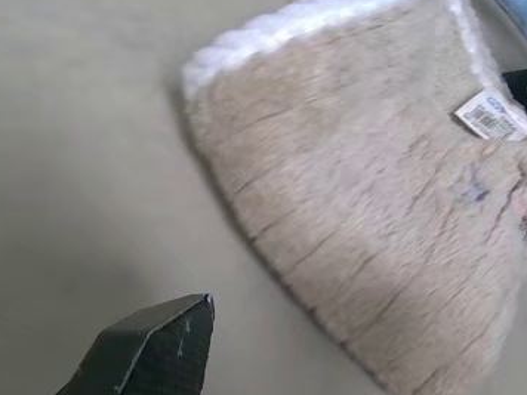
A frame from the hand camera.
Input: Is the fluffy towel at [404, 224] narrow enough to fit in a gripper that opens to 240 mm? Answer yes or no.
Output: Yes
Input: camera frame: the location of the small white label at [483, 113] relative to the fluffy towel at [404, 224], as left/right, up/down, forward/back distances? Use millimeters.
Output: 33 mm right / 43 mm up / 40 mm forward
